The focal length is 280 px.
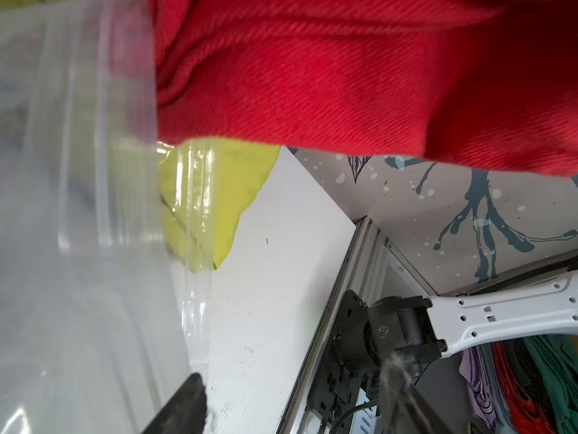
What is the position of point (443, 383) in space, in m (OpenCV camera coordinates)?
(0.302, 0.306, 0.540)

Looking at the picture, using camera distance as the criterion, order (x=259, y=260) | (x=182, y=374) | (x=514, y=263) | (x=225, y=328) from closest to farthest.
(x=182, y=374)
(x=225, y=328)
(x=259, y=260)
(x=514, y=263)

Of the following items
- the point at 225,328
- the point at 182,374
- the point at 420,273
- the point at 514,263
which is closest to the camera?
the point at 182,374

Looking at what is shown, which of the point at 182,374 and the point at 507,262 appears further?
the point at 507,262

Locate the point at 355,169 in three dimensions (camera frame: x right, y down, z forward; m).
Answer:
(0.148, -0.099, 0.627)

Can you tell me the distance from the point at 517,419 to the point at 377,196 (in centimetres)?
47.7

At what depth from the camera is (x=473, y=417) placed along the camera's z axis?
544 millimetres

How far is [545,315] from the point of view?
29.5 centimetres

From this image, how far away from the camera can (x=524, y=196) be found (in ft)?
1.68

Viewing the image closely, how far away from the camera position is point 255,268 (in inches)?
16.12

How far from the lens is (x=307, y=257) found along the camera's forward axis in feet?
1.60

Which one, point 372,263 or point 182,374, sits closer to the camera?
point 182,374

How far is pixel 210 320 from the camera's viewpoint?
336mm

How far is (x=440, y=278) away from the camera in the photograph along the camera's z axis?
67.2 centimetres

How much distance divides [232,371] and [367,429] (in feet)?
0.73

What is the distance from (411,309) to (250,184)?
0.796 feet

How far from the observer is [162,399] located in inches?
9.99

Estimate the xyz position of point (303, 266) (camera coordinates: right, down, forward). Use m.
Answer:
(0.024, 0.078, 0.470)

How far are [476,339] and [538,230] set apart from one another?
1.179 feet

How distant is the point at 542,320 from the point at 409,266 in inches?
15.35

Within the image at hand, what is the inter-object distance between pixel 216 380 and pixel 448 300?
287 mm

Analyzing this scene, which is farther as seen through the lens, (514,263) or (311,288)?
(514,263)

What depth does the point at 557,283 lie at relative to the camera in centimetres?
30.7
